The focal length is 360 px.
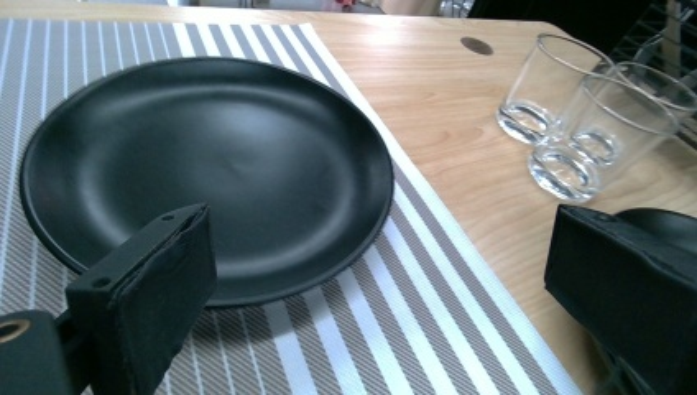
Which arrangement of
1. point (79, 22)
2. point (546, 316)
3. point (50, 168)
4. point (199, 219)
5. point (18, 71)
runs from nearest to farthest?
point (199, 219), point (50, 168), point (546, 316), point (18, 71), point (79, 22)

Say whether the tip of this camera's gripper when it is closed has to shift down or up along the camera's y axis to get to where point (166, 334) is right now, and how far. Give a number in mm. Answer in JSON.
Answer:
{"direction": "down", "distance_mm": 19}

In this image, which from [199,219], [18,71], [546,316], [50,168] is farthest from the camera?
[18,71]

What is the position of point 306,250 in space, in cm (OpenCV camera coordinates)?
(-2.4, 3.1, 20.9)

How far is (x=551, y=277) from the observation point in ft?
0.278

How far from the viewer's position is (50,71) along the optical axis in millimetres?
274

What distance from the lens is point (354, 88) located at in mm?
355

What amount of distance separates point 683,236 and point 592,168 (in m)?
0.080

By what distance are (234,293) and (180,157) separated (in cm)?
11.3

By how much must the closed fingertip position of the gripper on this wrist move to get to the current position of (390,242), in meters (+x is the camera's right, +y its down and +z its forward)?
(0.019, 0.023, 0.125)

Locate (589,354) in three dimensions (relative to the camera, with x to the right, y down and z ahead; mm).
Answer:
(148, 97, 217)

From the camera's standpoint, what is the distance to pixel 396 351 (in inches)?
7.56

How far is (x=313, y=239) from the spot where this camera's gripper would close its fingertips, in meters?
0.109

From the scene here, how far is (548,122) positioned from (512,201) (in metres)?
0.103

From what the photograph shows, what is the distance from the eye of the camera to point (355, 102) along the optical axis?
0.338m

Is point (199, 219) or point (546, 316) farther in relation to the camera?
point (546, 316)

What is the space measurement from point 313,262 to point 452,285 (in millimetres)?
94

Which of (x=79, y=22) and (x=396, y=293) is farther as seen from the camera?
(x=79, y=22)

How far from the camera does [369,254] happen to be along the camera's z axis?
0.752ft

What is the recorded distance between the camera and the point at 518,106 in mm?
347

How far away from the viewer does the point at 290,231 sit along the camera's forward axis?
21.9 cm

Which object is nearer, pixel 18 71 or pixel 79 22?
pixel 18 71

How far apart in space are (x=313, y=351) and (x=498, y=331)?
4.44 inches

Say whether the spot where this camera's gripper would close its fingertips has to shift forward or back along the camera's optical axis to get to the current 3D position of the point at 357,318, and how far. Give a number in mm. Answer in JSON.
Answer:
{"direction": "forward", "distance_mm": 86}

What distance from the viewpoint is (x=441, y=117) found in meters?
0.355

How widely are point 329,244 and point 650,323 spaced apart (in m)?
0.162

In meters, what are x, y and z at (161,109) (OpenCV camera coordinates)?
(-0.134, -0.063, 0.256)
